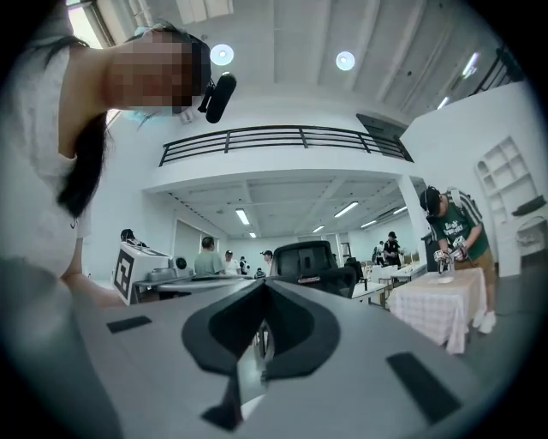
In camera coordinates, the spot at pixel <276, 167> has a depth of 6.1 ft.
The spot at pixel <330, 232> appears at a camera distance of 15.0 ft.
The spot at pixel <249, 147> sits 7.2 ft from the camera.
